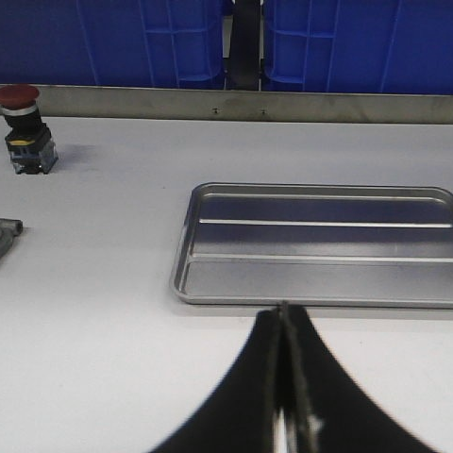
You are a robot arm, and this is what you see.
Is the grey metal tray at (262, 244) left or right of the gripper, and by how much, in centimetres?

The side-to-side move that centers the gripper on the grey metal tray at (262, 244) is 1.3 centimetres left.

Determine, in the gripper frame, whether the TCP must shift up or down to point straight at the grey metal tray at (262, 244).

For pointing at the grey metal tray at (262, 244), the required vertical shift in the gripper's frame is down.

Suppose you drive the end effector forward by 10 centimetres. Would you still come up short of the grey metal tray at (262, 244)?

Yes

